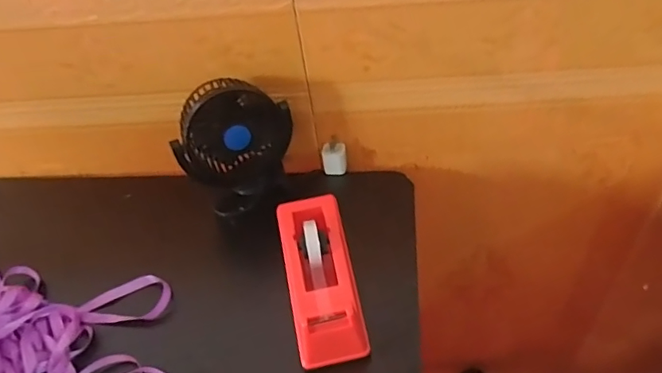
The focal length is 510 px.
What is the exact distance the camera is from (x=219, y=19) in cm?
53.6

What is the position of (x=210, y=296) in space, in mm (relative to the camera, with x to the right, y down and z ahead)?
(-126, 117, 536)

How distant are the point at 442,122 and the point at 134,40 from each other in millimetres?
354

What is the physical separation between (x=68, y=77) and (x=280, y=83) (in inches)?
9.34

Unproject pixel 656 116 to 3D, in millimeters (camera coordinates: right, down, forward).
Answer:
(375, -80, 565)

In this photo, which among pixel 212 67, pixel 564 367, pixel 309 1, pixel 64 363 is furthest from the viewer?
pixel 564 367

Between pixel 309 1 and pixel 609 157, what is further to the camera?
pixel 609 157

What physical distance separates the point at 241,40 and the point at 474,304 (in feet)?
1.866

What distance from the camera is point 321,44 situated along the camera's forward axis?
546mm

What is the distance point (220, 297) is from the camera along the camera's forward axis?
0.530 meters

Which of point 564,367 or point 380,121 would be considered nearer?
point 380,121

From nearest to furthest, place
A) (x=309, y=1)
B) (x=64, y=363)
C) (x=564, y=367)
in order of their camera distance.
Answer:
(x=64, y=363), (x=309, y=1), (x=564, y=367)

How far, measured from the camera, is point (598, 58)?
0.533 metres

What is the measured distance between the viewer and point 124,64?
586 mm

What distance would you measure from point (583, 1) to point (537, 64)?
7.5cm

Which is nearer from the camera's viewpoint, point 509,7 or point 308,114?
point 509,7

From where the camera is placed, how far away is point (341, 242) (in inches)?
18.04

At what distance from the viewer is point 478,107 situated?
23.48 inches

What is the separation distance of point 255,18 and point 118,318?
0.331 m

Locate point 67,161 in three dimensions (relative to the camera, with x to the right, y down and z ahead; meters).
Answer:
(-0.337, -0.030, 0.681)

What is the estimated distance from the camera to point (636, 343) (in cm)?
95.6

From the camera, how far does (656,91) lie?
21.68 inches

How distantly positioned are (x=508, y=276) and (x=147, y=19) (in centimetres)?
62.1
